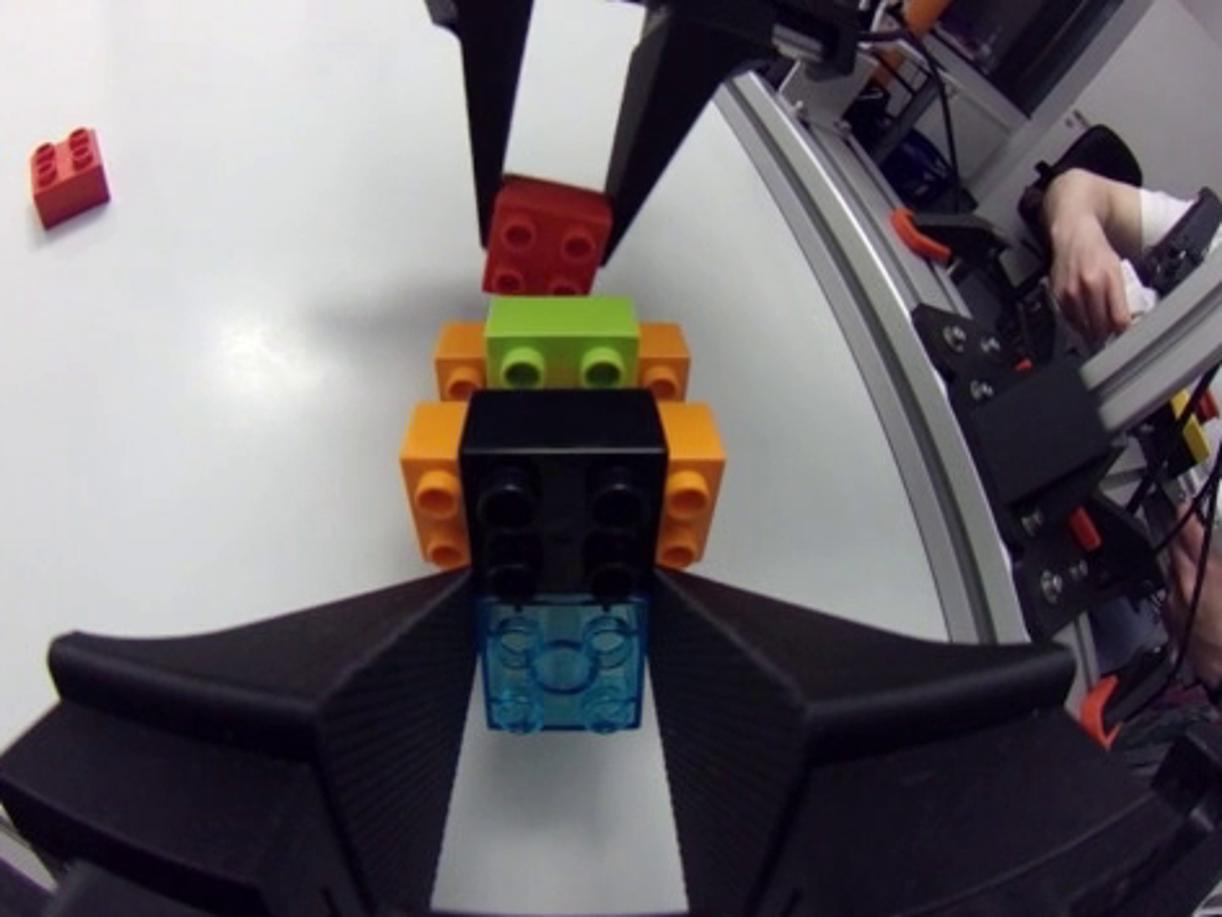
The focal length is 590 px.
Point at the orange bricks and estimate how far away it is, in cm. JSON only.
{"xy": [436, 480], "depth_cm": 10.4}
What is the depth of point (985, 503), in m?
0.187
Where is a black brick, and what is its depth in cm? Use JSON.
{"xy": [563, 493], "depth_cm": 9.9}
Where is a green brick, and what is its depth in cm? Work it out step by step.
Pixel: (563, 330)
Endpoints: (485, 341), (640, 341)
Size in the image = 640 - 485 = 155 px
Actual size: about 3.2 cm
Distance from the camera = focal length * actual size / size in the image = 590 * 3.2 / 155 = 12.2 cm
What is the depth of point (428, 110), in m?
0.251
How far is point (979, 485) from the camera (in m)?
0.190
